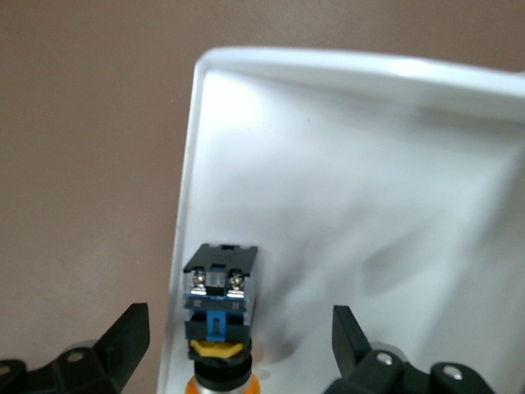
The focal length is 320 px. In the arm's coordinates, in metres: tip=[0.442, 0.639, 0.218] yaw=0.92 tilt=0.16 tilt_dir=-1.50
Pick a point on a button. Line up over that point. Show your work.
Button: at (220, 311)
Where the gripper would land: (245, 307)
Offset right in the image ≈ -0.013 m
Offset up in the image ≈ -0.002 m
Image right, in the arm's axes = (cos(yaw), sin(yaw)) = (cos(0.92), sin(0.92)) = (0.606, 0.796)
Image up, in the arm's axes = (-sin(yaw), cos(yaw)) = (-0.796, 0.606)
Move = offset right * image right + offset up * image up = -0.013 * (0.606, 0.796) + (-0.002) * (-0.796, 0.606) = (-0.006, -0.012) m
Target = tip + move = (0.442, 0.639) + (-0.006, -0.012) = (0.436, 0.627) m
Length of the move = sqrt((-0.006)^2 + (-0.012)^2) = 0.013 m
Already lined up (within 0.02 m)? 0.013 < 0.02, so yes
